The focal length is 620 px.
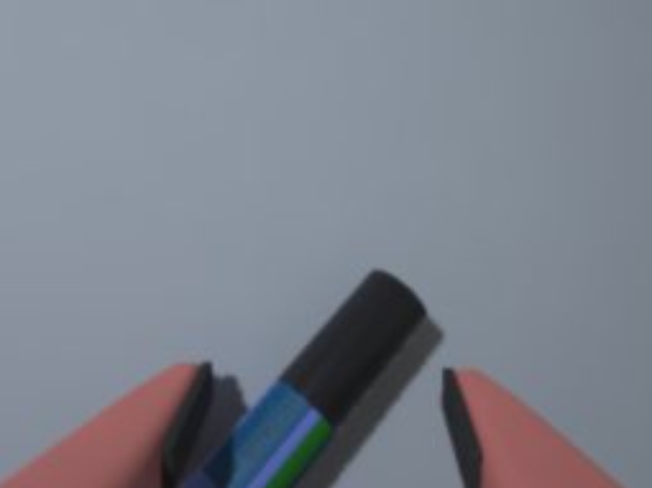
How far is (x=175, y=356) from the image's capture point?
149 mm

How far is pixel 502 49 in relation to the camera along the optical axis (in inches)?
7.52

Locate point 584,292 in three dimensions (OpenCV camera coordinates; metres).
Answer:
(0.078, 0.014, 0.188)

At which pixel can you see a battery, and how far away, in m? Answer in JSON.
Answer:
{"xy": [302, 410], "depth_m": 0.139}

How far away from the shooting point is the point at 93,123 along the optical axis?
0.149 m

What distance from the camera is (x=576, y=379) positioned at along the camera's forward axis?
0.183m

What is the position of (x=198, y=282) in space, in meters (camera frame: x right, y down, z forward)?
(-0.031, 0.009, 0.152)

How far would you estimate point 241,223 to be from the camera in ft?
0.516

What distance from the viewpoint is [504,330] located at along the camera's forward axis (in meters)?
0.178

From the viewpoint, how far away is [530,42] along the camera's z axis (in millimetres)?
195

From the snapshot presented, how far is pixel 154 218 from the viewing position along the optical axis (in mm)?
151
